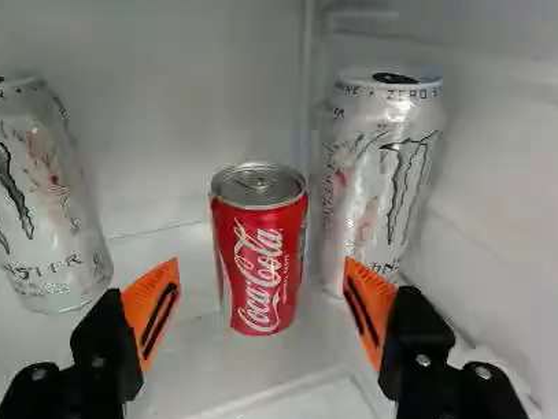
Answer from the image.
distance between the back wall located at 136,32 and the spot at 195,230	0.194 metres.
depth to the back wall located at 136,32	0.250 metres.
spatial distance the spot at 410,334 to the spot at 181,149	0.256 metres.
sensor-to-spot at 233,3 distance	0.266 metres.
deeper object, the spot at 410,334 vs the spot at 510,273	The spot at 510,273.
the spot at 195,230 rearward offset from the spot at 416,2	0.148 metres.
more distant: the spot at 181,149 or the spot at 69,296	The spot at 181,149.
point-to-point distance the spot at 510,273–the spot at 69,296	0.275 metres.
